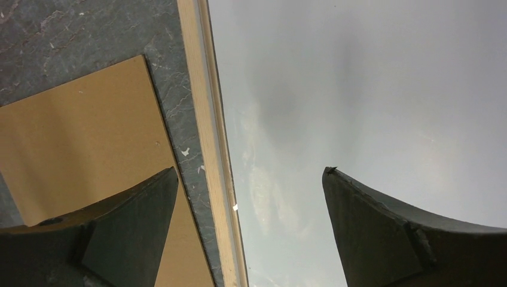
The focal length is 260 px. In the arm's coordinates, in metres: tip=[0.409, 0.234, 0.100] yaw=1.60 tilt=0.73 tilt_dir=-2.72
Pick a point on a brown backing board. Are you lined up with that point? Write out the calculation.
Brown backing board: at (85, 144)
Spot straight below the gripper: (282, 142)
Error right in the picture ~ -0.242 m
Error up in the picture ~ -0.018 m
Picture right, in the arm's axes = (cos(yaw), sin(yaw)) = (cos(1.60), sin(1.60)) = (-0.029, 1.000)
Picture up, in the arm's axes = (-sin(yaw), cos(yaw)) = (-1.000, -0.029)
Move = error right * picture right + error up * picture up = -0.242 * (-0.029, 1.000) + (-0.018) * (-1.000, -0.029) = (0.025, -0.241) m
New position = tip + move = (0.409, 0.234) + (0.025, -0.241) = (0.434, -0.007) m
Length of the move = sqrt(0.025**2 + (-0.241)**2) = 0.242 m
Lined up (within 0.02 m)? 0.242 >= 0.02, so no
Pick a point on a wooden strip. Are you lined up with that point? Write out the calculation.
Wooden strip: at (198, 38)
Spot straight below the gripper: (282, 142)
Error right in the picture ~ -0.067 m
Error up in the picture ~ 0.088 m
Picture right, in the arm's axes = (cos(yaw), sin(yaw)) = (cos(1.60), sin(1.60)) = (-0.029, 1.000)
Picture up, in the arm's axes = (-sin(yaw), cos(yaw)) = (-1.000, -0.029)
Move = error right * picture right + error up * picture up = -0.067 * (-0.029, 1.000) + 0.088 * (-1.000, -0.029) = (-0.086, -0.070) m
New position = tip + move = (0.409, 0.234) + (-0.086, -0.070) = (0.323, 0.164) m
Length of the move = sqrt((-0.086)**2 + (-0.070)**2) = 0.111 m
Lined up (within 0.02 m)? 0.111 >= 0.02, so no
